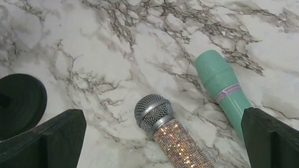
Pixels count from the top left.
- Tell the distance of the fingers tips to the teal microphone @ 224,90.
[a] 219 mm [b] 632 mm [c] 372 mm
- a
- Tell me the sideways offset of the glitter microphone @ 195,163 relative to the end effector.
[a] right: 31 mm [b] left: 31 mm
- a
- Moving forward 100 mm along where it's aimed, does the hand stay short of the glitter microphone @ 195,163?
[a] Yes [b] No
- b
